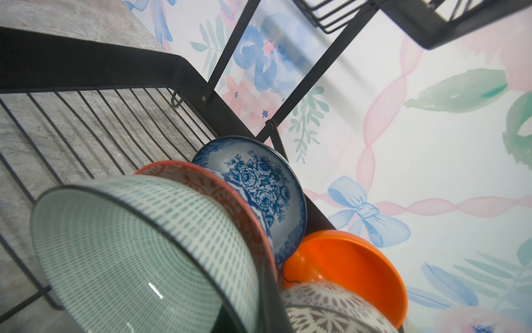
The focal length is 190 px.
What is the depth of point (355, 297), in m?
0.129
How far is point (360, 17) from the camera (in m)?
0.152
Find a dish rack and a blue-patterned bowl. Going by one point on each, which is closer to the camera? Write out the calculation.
Dish rack: pixel (130, 100), depth ≈ 25.2 cm
Blue-patterned bowl: pixel (237, 156), depth ≈ 18.2 cm
Depths: 18.2 < 25.2
Closer: blue-patterned bowl
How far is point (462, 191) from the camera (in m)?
0.256
